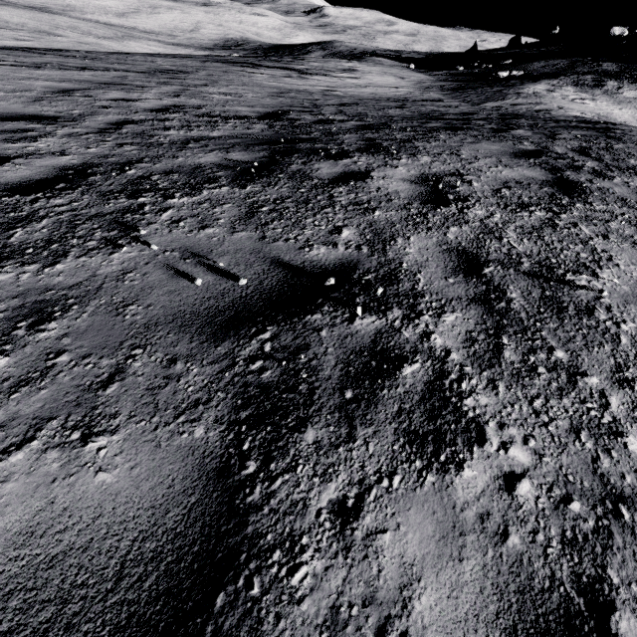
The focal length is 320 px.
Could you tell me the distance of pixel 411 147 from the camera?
520 centimetres

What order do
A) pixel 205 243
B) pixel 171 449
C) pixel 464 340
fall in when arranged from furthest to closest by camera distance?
pixel 205 243 → pixel 464 340 → pixel 171 449

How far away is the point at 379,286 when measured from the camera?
2.24 metres

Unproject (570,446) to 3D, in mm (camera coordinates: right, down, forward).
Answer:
(1140, 578, 1439)

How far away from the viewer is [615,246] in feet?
10.0

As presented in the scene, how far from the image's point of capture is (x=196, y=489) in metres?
1.21

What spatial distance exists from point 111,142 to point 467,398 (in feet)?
17.7

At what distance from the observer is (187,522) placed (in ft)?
3.70

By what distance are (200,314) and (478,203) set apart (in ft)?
10.5

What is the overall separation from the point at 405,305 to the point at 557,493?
121 centimetres

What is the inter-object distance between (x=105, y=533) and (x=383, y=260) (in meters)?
2.23

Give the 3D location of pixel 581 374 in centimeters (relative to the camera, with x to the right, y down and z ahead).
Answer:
(145, 31, 176)

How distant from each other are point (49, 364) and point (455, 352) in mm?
2136

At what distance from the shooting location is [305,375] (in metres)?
1.59

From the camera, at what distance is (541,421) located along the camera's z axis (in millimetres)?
1524

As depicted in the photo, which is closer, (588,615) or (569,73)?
(588,615)

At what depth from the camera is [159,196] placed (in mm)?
3172

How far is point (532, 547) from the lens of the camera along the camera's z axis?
114cm

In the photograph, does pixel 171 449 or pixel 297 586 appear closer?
pixel 297 586

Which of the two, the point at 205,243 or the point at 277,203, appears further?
the point at 277,203

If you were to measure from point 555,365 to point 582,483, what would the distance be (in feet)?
2.22

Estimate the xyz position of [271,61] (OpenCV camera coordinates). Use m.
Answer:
(-2.72, -14.78, 18.30)

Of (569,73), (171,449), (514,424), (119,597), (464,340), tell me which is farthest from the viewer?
(569,73)
